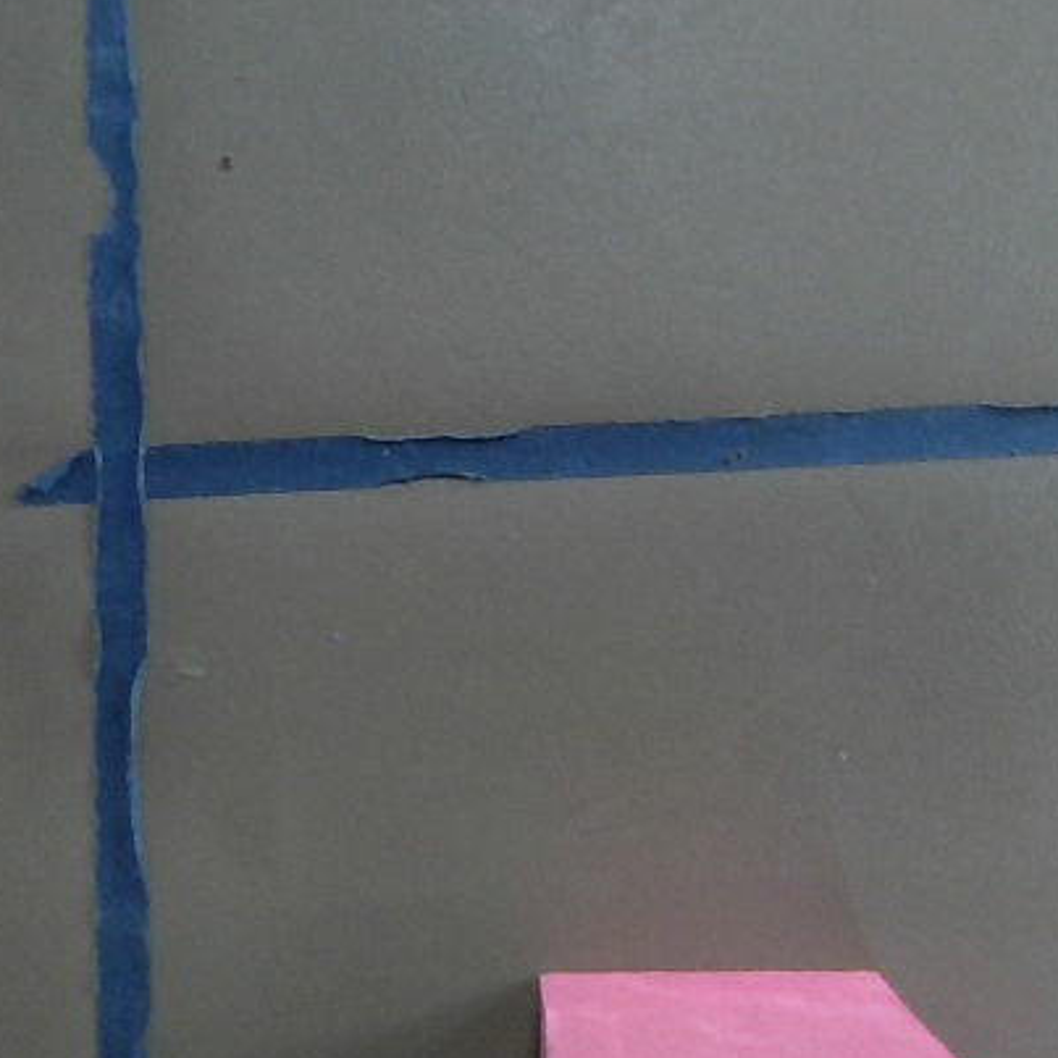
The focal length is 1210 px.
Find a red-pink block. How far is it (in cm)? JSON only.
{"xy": [652, 1054], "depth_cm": 18.0}
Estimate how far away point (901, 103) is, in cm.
22.9
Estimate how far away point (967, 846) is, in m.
0.22
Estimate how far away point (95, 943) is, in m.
0.22
